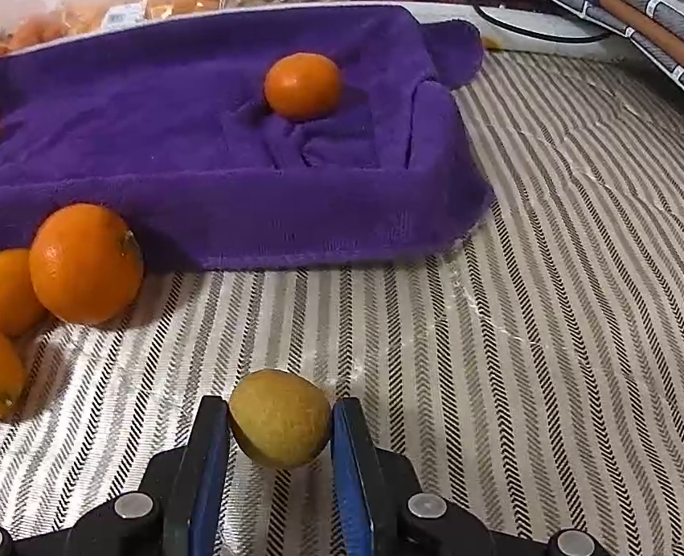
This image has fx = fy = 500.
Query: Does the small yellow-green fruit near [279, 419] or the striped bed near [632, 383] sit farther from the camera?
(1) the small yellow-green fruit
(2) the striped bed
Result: 2
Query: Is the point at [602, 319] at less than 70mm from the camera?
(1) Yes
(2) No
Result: 2
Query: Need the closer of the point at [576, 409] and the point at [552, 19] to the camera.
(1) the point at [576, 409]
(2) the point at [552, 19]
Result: 1
